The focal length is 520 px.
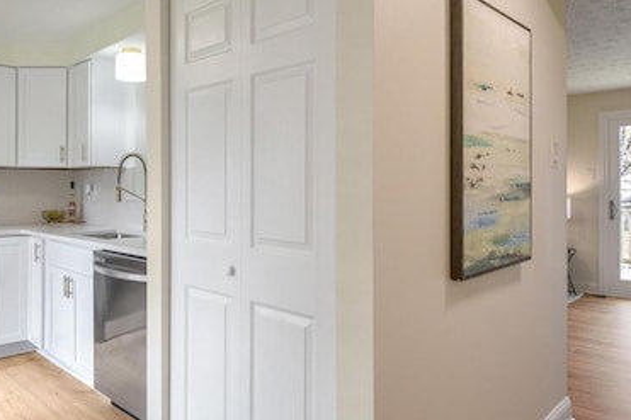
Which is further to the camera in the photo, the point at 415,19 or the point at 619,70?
the point at 619,70

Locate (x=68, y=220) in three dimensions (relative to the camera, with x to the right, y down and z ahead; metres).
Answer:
(-2.15, 0.09, 4.27)

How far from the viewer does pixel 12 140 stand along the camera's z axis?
368 cm

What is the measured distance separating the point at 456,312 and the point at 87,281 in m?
2.11

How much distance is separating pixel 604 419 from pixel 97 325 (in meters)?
2.79

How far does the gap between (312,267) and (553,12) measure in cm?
186

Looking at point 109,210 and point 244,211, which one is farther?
point 109,210

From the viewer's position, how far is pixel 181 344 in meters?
2.12

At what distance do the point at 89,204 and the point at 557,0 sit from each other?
11.9 ft

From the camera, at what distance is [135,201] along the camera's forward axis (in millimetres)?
3750

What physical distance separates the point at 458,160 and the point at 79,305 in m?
2.39

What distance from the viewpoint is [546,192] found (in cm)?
253

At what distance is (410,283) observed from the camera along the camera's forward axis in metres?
1.60

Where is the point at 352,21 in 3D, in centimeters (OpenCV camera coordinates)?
(10, -53, 149)

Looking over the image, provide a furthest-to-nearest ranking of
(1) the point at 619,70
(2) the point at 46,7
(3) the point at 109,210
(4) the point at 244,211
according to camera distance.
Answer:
1. (1) the point at 619,70
2. (3) the point at 109,210
3. (2) the point at 46,7
4. (4) the point at 244,211

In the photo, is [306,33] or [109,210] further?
[109,210]

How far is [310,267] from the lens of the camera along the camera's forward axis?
164 cm

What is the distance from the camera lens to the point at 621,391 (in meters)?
3.37

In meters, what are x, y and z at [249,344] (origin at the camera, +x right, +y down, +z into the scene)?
(-0.24, 0.48, 1.84)

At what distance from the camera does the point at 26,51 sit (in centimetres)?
377

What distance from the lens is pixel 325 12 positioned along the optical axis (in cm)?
159

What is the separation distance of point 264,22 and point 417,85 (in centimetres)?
57

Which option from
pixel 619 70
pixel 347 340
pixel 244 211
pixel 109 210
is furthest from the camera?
pixel 619 70
